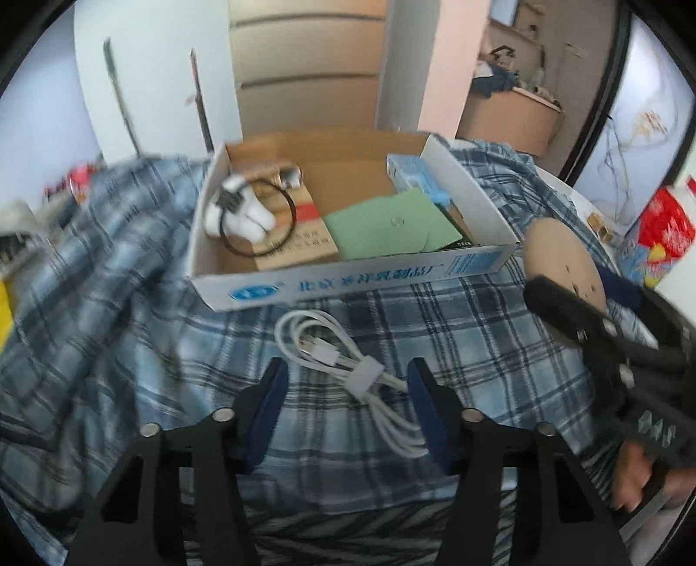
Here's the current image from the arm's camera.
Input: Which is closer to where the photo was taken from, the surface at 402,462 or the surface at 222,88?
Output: The surface at 402,462
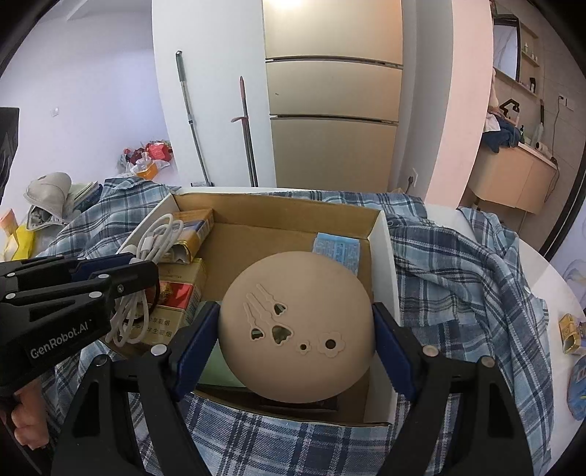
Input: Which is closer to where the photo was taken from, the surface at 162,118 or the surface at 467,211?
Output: The surface at 467,211
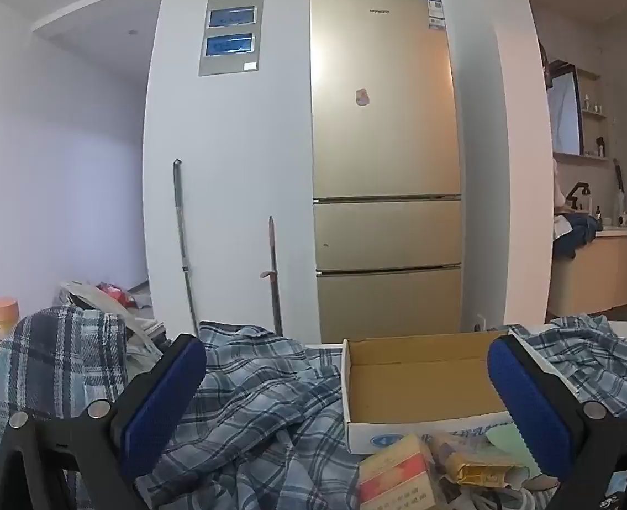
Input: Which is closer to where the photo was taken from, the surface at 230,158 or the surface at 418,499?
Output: The surface at 418,499
